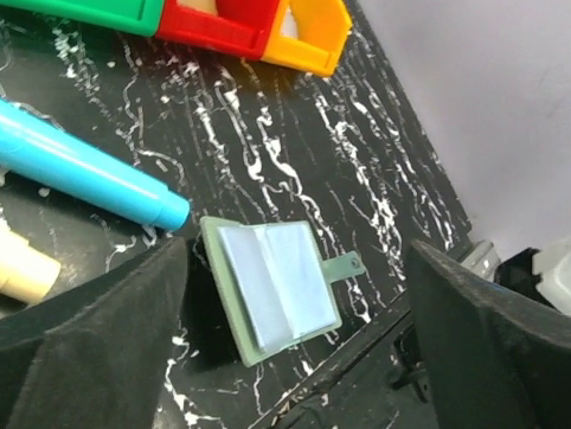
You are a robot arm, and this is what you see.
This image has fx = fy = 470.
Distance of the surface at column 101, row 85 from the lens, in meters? 0.346 m.
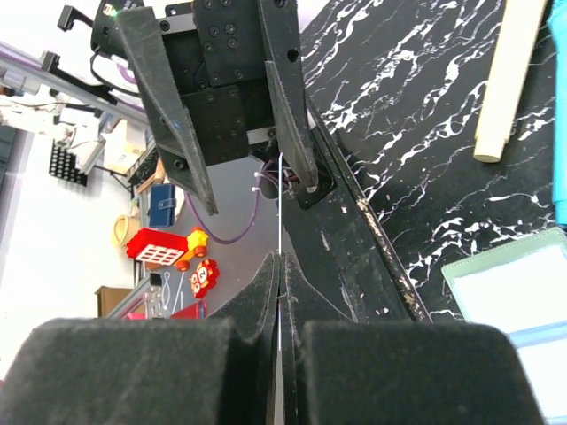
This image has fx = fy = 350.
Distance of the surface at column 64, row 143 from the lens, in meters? 1.274 m.
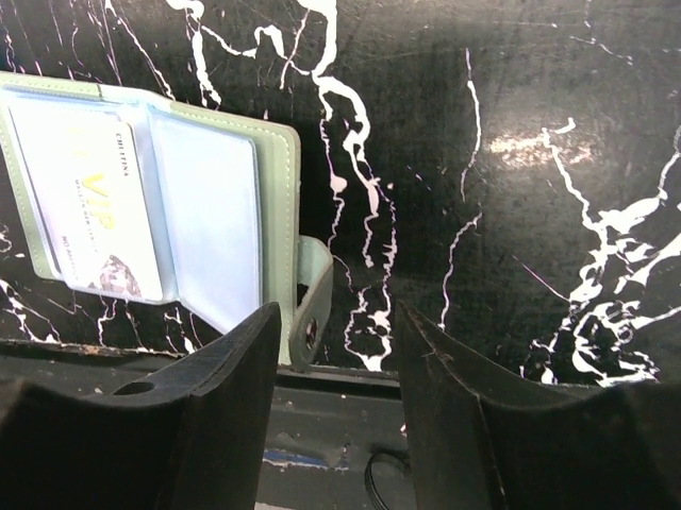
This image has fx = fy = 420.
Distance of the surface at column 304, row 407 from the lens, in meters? 0.249 m.
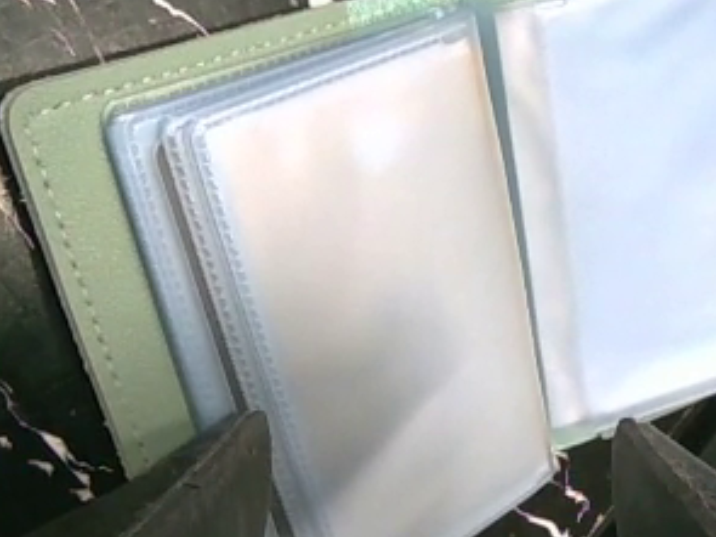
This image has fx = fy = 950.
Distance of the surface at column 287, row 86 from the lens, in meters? 0.149 m.
